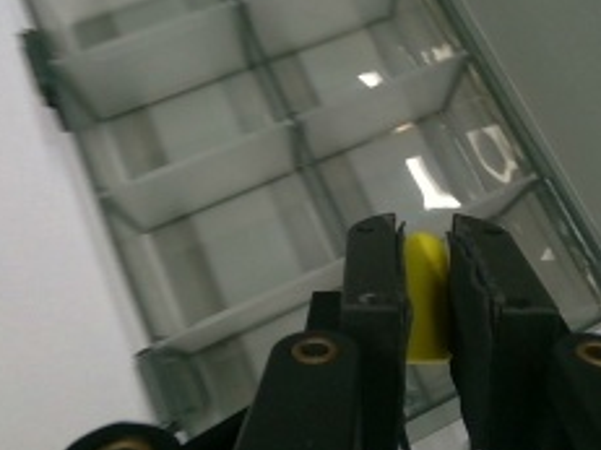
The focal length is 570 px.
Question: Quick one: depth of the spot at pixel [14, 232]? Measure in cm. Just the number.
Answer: 21.9

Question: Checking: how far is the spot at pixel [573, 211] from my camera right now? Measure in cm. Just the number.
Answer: 17.5

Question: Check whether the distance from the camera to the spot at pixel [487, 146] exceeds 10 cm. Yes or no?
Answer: yes

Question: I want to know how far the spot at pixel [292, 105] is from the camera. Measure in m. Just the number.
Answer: 0.227

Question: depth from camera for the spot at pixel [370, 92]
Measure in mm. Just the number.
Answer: 184

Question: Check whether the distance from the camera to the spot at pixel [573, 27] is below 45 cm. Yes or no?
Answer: yes

